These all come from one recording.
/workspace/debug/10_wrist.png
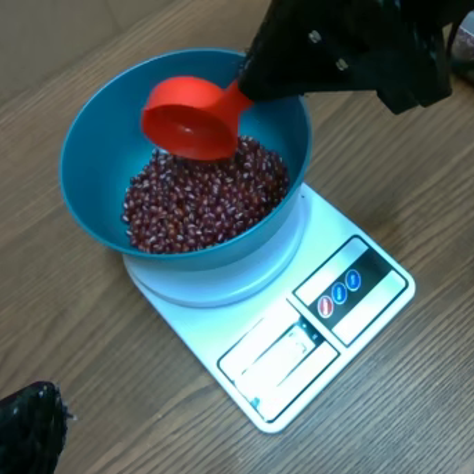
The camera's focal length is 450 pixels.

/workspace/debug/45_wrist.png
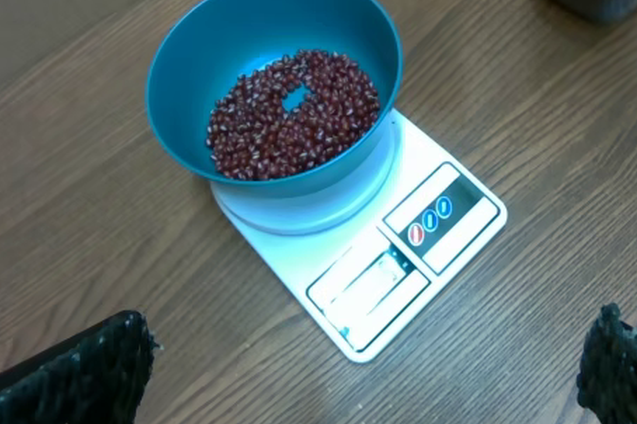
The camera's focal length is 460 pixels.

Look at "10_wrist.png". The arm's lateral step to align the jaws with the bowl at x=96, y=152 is 136 millimetres left.
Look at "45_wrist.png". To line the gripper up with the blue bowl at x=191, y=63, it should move 132 millimetres left and 1 millimetre up.
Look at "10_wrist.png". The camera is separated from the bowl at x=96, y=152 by 324 millimetres.
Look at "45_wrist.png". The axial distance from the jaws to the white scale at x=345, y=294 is 171 millimetres.
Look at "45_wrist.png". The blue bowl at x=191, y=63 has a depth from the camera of 330 millimetres.
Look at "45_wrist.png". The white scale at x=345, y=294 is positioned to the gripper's left.
